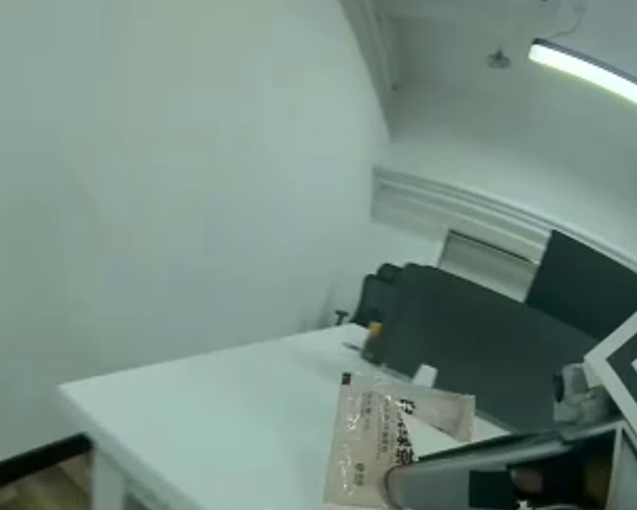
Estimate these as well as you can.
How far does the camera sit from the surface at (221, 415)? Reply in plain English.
11.3 in, roughly.
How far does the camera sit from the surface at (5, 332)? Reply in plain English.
24.0 in, roughly.
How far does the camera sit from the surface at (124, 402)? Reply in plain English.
9.6 in, roughly.
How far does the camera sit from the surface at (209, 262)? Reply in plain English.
55.1 in, roughly.
